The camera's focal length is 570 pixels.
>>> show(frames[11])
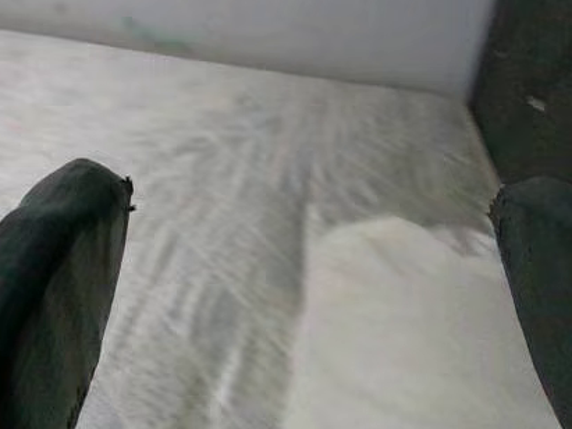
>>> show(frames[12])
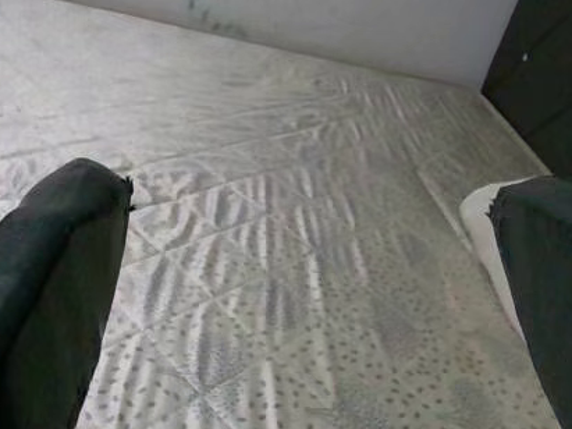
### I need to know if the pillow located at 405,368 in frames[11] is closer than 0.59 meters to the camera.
Yes

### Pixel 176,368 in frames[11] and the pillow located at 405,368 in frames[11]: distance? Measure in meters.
Approx. 0.255 meters

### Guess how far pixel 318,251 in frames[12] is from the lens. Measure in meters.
Approx. 0.805 meters

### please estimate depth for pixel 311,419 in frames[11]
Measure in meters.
Approx. 0.465 meters

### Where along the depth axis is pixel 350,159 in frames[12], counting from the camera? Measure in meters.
Approx. 1.062 meters

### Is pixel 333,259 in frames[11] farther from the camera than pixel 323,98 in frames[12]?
No

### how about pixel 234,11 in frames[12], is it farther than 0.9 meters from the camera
Yes

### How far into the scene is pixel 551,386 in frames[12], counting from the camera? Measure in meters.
Approx. 0.091 meters

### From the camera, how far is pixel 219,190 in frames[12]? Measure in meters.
Approx. 0.869 meters

